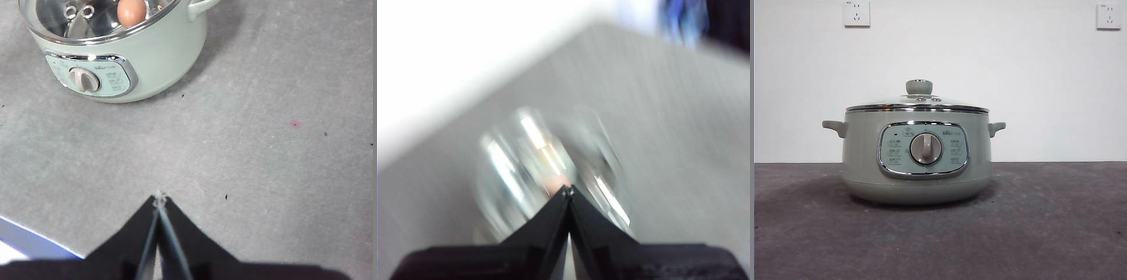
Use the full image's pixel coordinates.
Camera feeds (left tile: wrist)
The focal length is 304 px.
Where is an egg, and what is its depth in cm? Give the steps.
Location: (131, 10)
Opposite edges: (117, 15), (144, 2)
Apparent span = sqrt((144 - 117)^2 + (15 - 2)^2) = 30 px
Actual span: about 4.2 cm
Distance = focal length * actual span / apparent span = 304 * 4.2 / 30 = 42.6 cm
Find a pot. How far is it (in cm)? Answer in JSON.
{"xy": [117, 57], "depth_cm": 35.4}
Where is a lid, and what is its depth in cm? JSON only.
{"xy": [103, 12], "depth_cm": 47.9}
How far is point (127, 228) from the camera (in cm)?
9.8
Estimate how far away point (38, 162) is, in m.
0.440
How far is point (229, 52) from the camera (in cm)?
46.7
